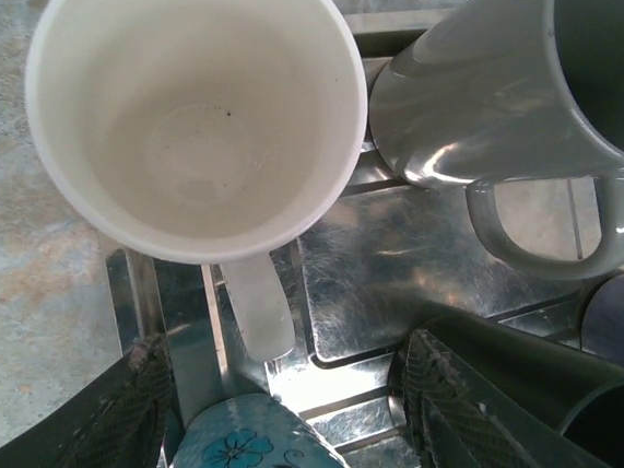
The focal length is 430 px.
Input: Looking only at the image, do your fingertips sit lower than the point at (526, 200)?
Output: Yes.
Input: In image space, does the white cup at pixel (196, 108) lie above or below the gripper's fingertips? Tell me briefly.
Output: In the image, the white cup at pixel (196, 108) is above the gripper's fingertips.
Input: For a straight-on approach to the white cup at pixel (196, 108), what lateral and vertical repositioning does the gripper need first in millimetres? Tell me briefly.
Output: Go 40 mm left and 24 mm up.
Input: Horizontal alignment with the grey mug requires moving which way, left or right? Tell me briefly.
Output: Right, that's it.
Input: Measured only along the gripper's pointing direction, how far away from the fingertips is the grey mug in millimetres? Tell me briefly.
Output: 67 mm in the pointing direction.
